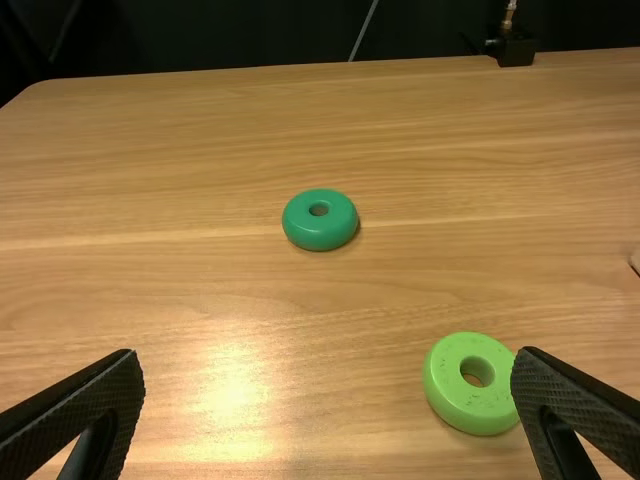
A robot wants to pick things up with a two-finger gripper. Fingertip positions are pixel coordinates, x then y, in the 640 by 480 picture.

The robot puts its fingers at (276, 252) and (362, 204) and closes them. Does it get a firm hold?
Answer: Yes

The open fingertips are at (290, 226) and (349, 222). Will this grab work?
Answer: No

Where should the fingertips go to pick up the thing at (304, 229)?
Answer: [[270, 227], [370, 221]]

